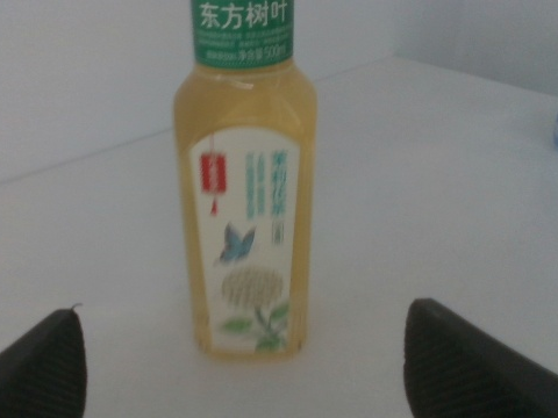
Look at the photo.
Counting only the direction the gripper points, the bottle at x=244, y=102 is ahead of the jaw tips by 4.0 inches.
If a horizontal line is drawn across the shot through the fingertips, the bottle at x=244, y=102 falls above it.
